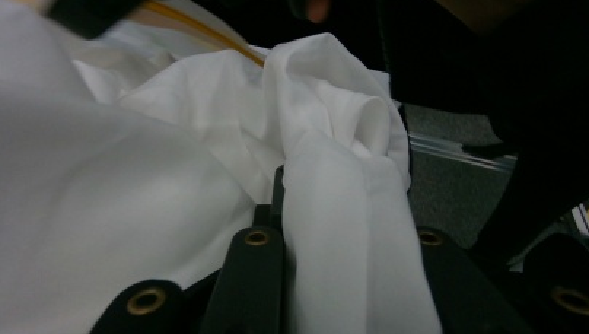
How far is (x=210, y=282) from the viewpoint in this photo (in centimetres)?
6.8

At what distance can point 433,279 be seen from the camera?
6.3 centimetres

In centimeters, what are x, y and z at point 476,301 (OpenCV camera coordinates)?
(3.2, 2.3, 5.4)

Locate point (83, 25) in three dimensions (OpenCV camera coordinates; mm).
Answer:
(-89, -60, 134)

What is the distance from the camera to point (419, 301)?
0.061 m

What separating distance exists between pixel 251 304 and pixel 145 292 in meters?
0.023

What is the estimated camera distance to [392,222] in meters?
0.077

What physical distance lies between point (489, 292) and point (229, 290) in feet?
0.154

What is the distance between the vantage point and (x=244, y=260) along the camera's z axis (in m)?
0.067

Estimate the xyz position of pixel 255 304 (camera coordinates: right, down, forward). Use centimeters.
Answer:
(-0.7, 2.4, 5.6)

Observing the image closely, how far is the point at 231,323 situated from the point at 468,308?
0.040 metres

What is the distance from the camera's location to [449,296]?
0.057 meters

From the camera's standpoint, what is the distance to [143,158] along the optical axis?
0.548ft

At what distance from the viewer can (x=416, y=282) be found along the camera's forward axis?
0.210 ft

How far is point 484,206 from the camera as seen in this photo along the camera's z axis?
1.121 meters
